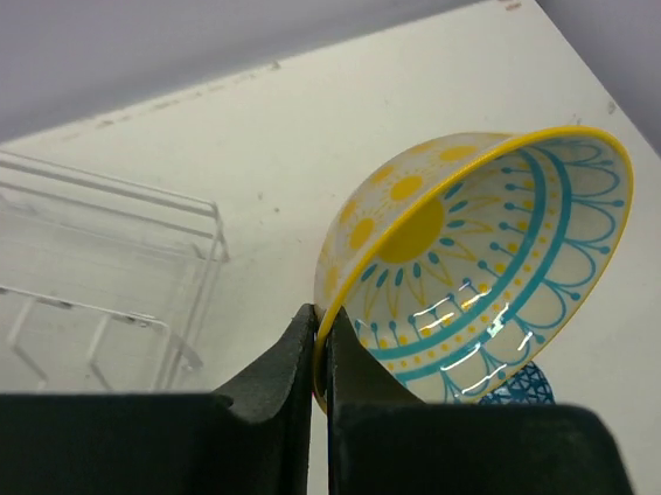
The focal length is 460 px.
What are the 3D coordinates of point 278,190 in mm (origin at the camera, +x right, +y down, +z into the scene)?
(-63, -68, 557)

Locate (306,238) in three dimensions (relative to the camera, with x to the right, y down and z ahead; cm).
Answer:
(-2.8, -1.0, 53.7)

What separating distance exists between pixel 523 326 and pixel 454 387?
3.9cm

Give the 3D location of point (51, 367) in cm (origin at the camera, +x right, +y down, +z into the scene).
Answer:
(-27.8, 12.0, 45.6)

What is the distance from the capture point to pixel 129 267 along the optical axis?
0.50m

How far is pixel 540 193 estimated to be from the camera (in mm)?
172

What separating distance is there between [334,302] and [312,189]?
452 mm

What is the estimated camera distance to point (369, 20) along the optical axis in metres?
0.67

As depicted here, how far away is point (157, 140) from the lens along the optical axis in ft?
1.86

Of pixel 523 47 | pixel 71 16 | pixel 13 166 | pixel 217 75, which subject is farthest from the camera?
pixel 523 47

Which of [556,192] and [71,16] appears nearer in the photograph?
[556,192]

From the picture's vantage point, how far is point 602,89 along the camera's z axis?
67.4cm

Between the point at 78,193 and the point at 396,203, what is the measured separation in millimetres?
515

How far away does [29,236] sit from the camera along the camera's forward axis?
0.50 m

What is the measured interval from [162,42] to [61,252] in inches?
10.78

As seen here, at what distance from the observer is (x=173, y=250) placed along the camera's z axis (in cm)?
51.6

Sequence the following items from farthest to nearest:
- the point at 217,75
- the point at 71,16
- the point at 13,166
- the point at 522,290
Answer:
1. the point at 217,75
2. the point at 13,166
3. the point at 71,16
4. the point at 522,290

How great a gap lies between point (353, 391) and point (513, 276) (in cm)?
13.3

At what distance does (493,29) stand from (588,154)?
64.7 centimetres

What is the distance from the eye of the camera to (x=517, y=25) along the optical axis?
0.70 meters

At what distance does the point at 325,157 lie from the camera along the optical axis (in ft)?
1.90

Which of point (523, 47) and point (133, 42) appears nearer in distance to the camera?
point (133, 42)

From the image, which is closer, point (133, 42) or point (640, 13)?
point (133, 42)
